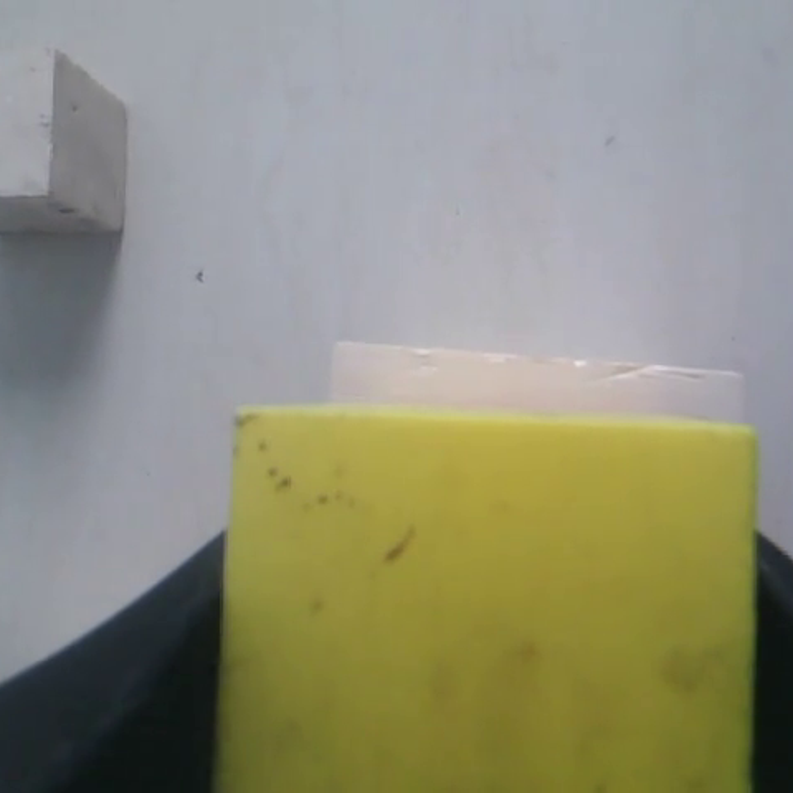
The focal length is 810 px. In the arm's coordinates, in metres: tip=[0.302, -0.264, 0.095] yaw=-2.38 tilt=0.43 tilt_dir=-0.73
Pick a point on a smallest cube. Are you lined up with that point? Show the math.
Smallest cube: at (47, 131)
Spot straight below the gripper: (505, 576)
Gap right in the image ≈ -0.117 m
Gap up in the image ≈ 0.095 m
Image right, in the arm's axes = (cos(yaw), sin(yaw)) = (cos(-2.38), sin(-2.38)) = (-0.724, -0.690)
Image up, in the arm's axes = (-sin(yaw), cos(yaw)) = (0.690, -0.724)
Move = gap right × image right + gap up × image up = -0.117 × (-0.724, -0.690) + 0.095 × (0.690, -0.724) = (0.150, 0.012) m
New position = tip + move = (0.302, -0.264) + (0.150, 0.012) = (0.452, -0.252) m
Length of the move = √(0.150² + 0.012²) = 0.150 m
Lined up (within 0.02 m)? 0.150 ≥ 0.02, so no
